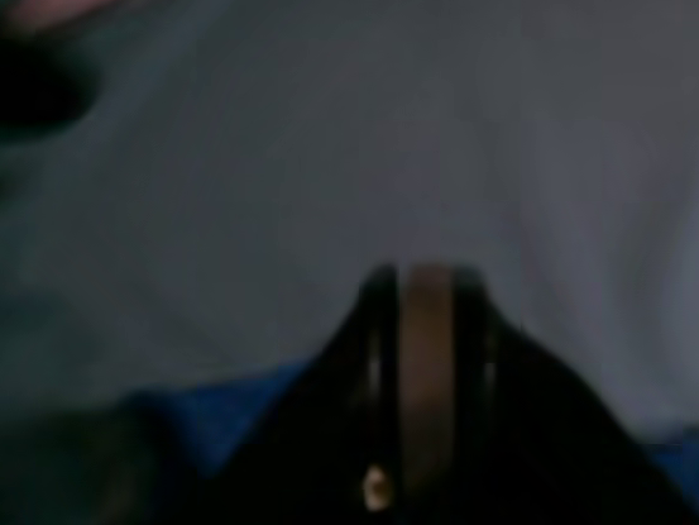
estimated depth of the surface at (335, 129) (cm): 39.8
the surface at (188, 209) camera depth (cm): 40.0
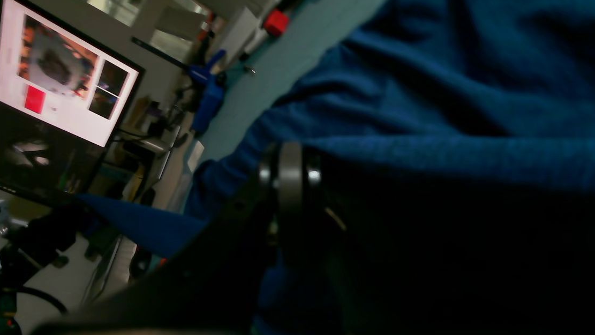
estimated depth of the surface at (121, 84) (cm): 81.9
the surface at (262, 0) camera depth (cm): 68.6
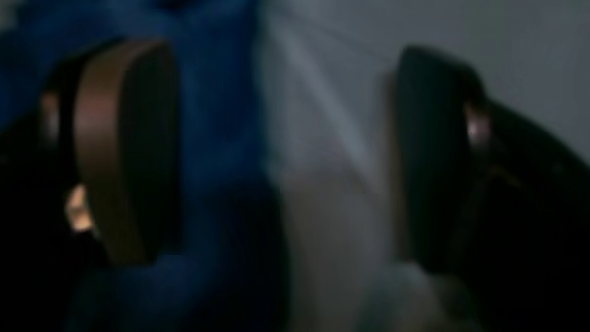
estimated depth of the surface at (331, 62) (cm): 15.4
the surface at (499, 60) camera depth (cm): 12.2
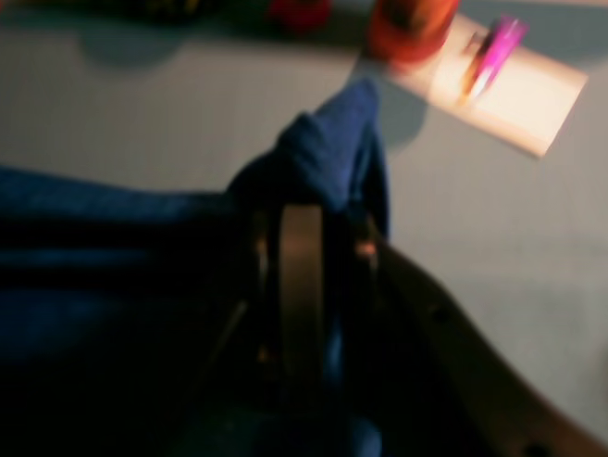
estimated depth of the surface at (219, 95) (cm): 38.7
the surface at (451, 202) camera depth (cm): 34.2
